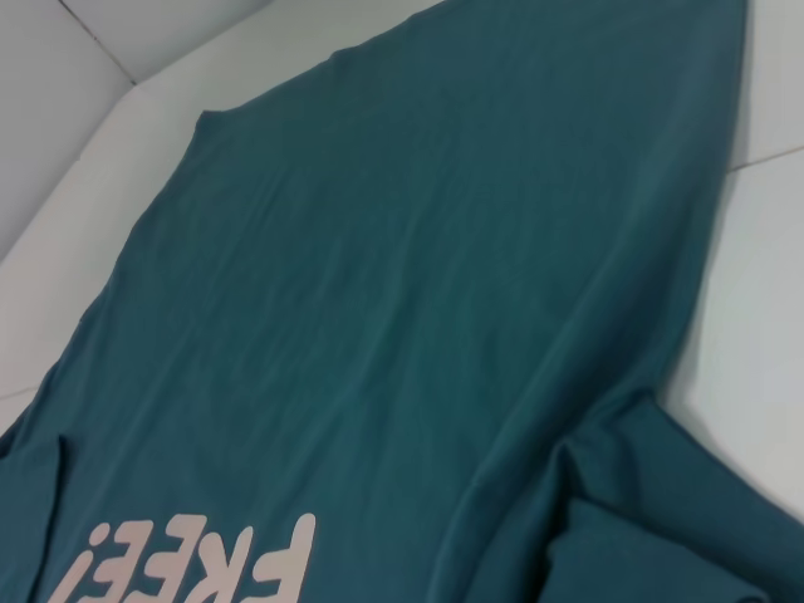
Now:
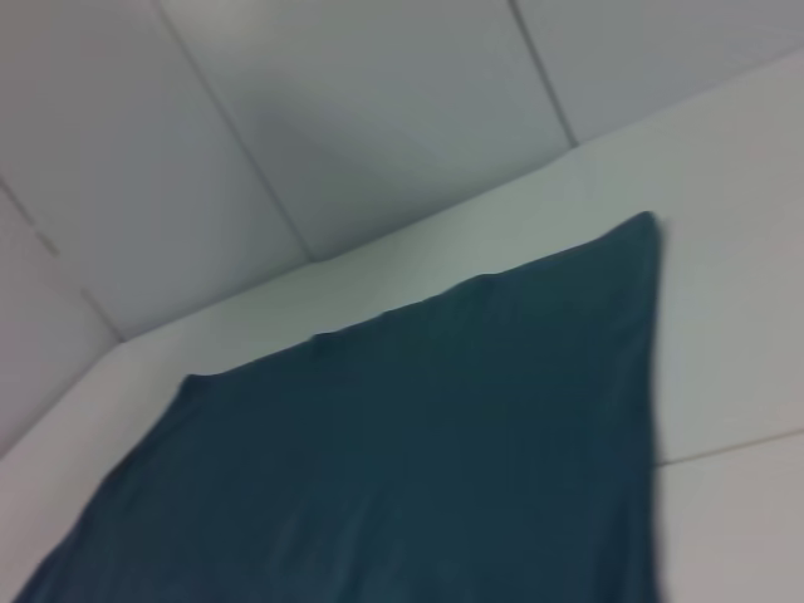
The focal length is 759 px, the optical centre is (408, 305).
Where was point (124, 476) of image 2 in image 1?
[155, 223]
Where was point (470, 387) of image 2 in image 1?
[519, 90]
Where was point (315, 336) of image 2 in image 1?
[336, 53]
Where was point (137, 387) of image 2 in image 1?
[155, 131]
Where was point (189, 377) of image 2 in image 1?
[205, 114]
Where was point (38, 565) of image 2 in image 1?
[83, 317]
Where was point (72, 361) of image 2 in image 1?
[84, 109]
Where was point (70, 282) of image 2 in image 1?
[64, 20]
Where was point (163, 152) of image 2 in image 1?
out of view
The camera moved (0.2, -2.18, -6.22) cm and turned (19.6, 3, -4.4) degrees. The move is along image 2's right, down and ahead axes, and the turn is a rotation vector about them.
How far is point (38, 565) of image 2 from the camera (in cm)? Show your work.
In image 1: (83, 317)
Lens distortion: small
With the camera's turn undone = (83, 317) rotated by (-19.6, -3, 4.4) degrees = (2, 563)
Parallax in x = 2 - 38 = -36 px
Pixels from centre = 2 - 408 = -406 px
Depth = (focal length × move right - pixels from centre × move ahead) / parallax = (759 × 0.2 - (-406) × (-6.22)) / (-36) = (151.8 - 2525.32) / (-36) = -2373.52 / (-36) = 65.9 cm
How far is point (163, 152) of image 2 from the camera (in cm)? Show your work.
In image 1: out of view, so can't triangulate
Estimated depth ≈ 106.3 cm
